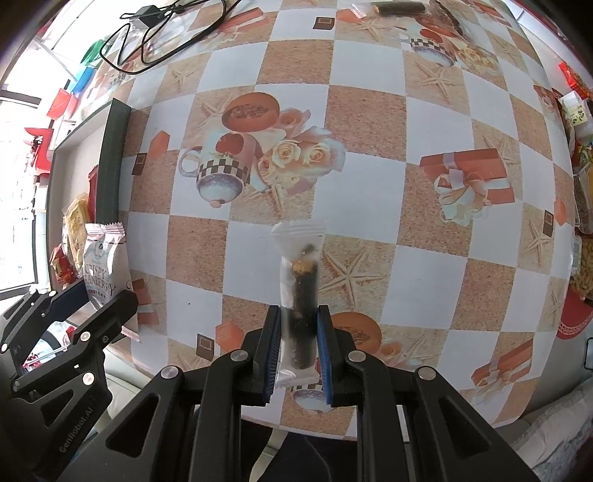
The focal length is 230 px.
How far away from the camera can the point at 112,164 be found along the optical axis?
21.2cm

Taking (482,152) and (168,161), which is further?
(168,161)

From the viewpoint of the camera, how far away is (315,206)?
8.08 inches

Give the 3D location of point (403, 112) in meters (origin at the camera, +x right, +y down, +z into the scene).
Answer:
(0.106, -0.141, 0.180)

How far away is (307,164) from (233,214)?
3.42 inches

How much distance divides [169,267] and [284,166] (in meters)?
0.172

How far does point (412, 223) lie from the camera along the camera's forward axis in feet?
0.632

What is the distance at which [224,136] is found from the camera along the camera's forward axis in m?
0.210

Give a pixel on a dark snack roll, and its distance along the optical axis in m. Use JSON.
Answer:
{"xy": [301, 296], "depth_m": 0.121}

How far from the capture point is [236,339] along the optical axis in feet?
0.765

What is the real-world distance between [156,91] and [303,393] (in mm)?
442

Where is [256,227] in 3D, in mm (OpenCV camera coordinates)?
(-40, -25, 216)

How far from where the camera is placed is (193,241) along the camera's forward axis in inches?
9.00

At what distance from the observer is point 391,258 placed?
0.655ft

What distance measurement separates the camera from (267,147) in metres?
0.205

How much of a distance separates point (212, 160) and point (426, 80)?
0.837ft

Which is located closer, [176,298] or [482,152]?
[482,152]
